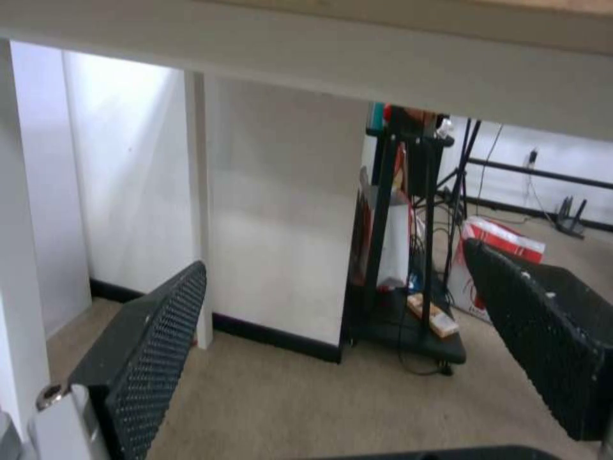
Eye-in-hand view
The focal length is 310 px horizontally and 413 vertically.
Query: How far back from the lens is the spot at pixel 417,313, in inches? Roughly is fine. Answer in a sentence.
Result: In this image, the depth of the spot at pixel 417,313 is roughly 45 inches.
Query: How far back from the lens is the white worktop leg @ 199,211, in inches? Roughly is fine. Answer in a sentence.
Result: In this image, the depth of the white worktop leg @ 199,211 is roughly 33 inches.
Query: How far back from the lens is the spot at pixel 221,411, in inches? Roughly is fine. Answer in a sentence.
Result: In this image, the depth of the spot at pixel 221,411 is roughly 32 inches.
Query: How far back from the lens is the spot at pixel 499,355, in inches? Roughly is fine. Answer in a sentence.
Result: In this image, the depth of the spot at pixel 499,355 is roughly 45 inches.
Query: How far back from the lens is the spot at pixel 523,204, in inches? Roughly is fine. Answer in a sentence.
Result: In this image, the depth of the spot at pixel 523,204 is roughly 106 inches.
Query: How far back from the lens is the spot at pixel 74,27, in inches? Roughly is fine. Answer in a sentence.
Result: In this image, the depth of the spot at pixel 74,27 is roughly 10 inches.
